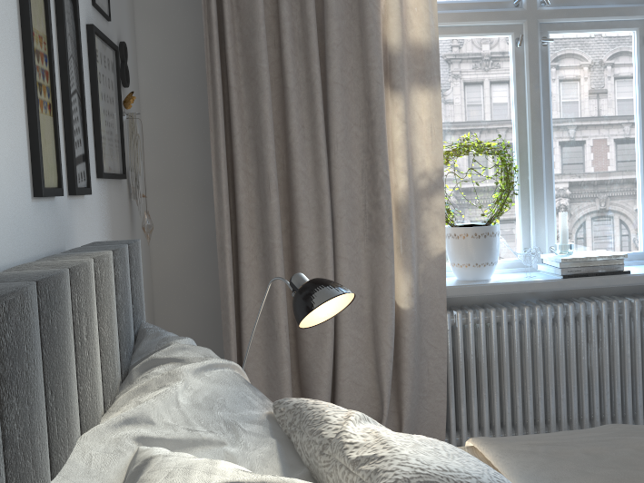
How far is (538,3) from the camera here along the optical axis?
3.17 metres

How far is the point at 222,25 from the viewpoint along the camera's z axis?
9.37ft

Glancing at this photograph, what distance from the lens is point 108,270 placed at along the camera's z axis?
1487 millimetres

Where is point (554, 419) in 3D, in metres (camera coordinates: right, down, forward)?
(0.89, 0.68, 3.06)

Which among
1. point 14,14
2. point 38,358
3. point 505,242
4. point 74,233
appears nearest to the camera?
point 38,358

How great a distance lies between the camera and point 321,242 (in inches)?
112

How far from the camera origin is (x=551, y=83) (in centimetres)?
324

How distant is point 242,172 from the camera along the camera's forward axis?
281 cm

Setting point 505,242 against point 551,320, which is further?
point 505,242

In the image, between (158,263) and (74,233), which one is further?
(158,263)

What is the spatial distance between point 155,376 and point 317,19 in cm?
176

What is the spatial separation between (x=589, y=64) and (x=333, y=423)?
2.34 metres

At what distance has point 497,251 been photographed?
10.1ft

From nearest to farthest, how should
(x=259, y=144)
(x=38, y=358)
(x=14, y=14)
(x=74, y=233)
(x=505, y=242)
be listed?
(x=38, y=358) < (x=14, y=14) < (x=74, y=233) < (x=259, y=144) < (x=505, y=242)

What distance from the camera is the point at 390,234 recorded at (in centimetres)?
281

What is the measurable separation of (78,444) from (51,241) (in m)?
0.65

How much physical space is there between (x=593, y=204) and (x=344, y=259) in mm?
1156

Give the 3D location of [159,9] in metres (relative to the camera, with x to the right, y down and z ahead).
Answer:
(-0.61, -0.87, 3.01)

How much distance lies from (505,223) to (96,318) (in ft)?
7.24

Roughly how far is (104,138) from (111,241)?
58cm

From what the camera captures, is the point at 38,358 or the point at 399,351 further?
the point at 399,351

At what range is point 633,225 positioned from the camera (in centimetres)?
330

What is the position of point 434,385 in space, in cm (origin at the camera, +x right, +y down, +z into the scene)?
(42, 53, 297)
